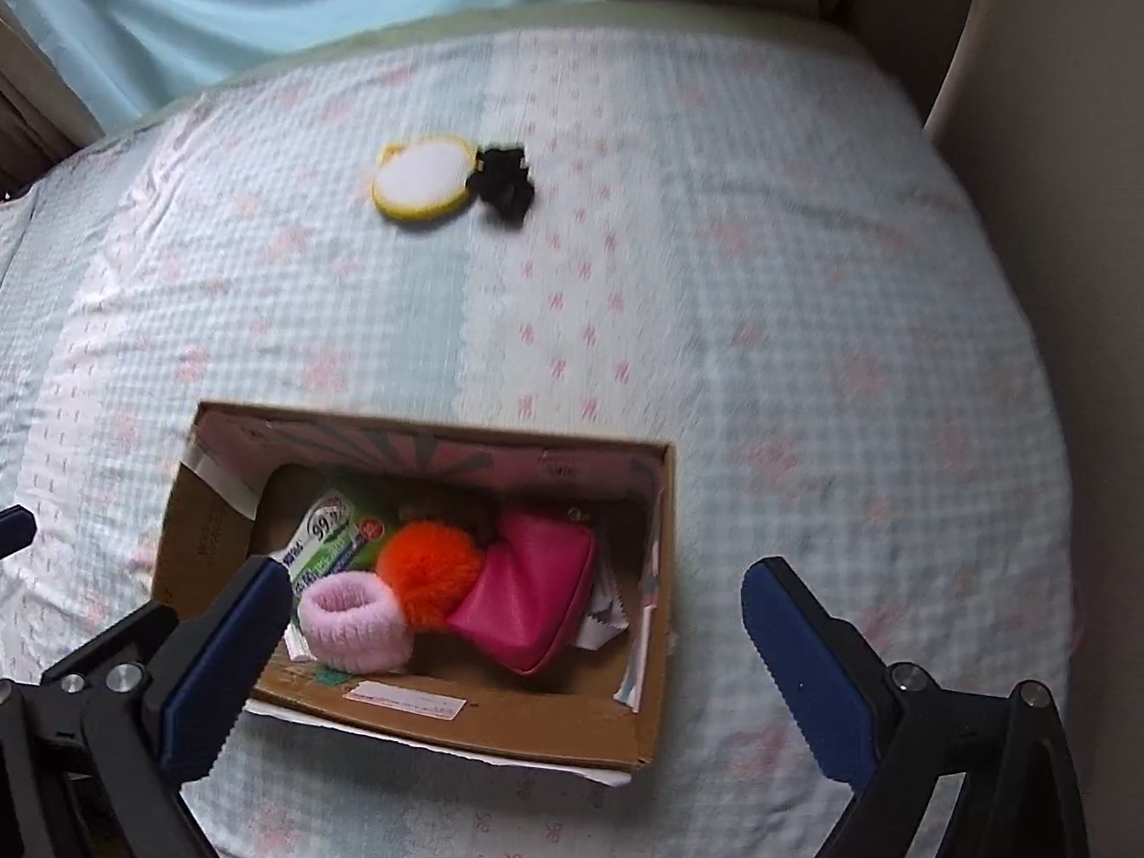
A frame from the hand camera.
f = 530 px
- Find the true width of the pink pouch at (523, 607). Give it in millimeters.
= 64
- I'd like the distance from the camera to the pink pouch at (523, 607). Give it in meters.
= 0.28
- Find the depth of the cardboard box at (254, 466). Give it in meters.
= 0.37
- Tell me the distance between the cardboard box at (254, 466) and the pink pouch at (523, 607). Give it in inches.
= 9
